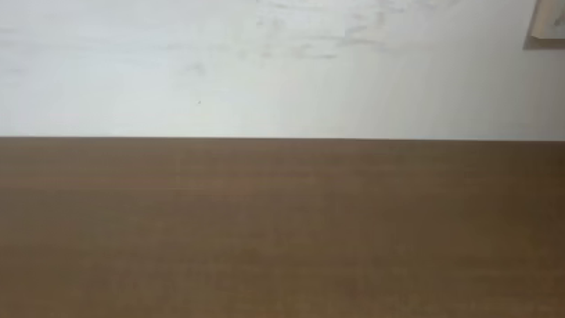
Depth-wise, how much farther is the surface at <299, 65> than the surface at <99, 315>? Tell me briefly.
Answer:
The surface at <299, 65> is farther by 0.274m.
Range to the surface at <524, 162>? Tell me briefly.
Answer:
0.593m or so.
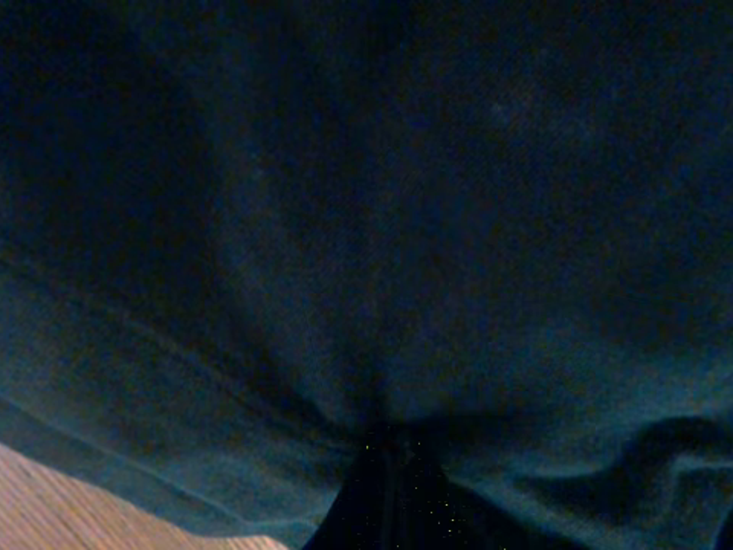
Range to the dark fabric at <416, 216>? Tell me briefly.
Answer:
0.089m or so.
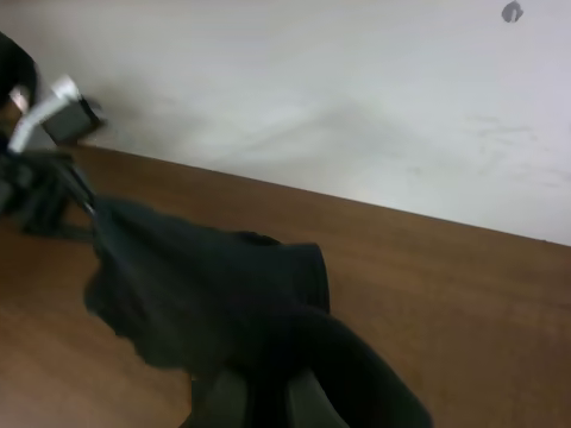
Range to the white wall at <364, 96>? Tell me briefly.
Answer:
0.529m or so.
